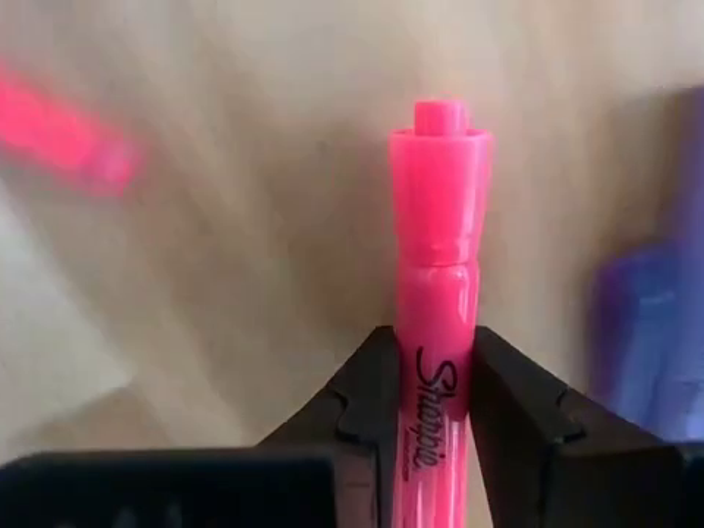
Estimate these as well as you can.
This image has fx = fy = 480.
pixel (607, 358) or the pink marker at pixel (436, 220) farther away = Pixel (607, 358).
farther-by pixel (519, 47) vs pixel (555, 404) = 3.2 centimeters.
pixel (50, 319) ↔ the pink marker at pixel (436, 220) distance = 8.7 centimeters.
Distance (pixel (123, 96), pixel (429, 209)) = 6.4 centimeters.
